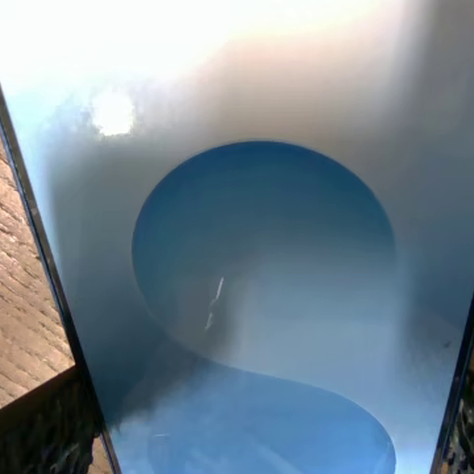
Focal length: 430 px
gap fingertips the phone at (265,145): 0.056 m.
